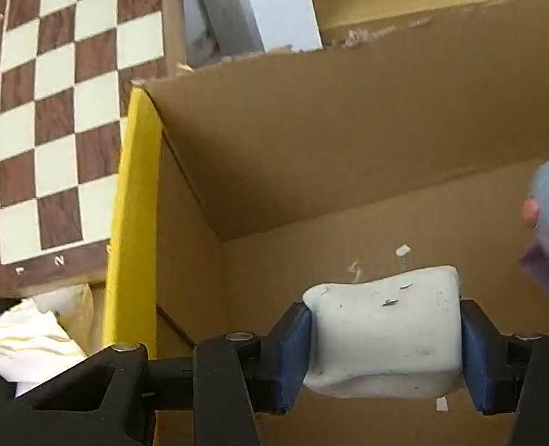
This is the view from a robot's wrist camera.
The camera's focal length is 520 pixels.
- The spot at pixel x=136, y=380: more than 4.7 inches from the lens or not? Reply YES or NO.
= NO.
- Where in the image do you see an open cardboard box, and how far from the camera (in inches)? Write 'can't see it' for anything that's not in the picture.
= x=357, y=118, 9.6 inches
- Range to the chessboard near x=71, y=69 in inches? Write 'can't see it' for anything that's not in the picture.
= 11.5
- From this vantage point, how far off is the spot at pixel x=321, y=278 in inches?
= 10.8
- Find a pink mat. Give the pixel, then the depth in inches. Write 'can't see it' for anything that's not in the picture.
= can't see it
